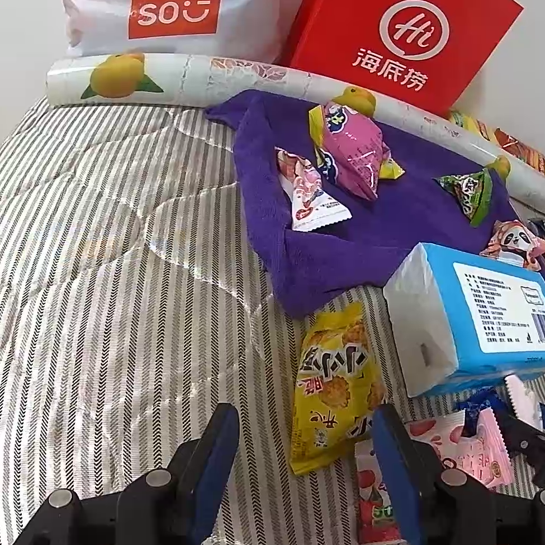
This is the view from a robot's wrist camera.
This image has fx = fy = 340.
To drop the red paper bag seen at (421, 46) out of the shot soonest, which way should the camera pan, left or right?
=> left
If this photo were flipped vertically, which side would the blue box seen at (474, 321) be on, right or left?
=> right
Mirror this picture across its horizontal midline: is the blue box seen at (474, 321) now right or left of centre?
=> right
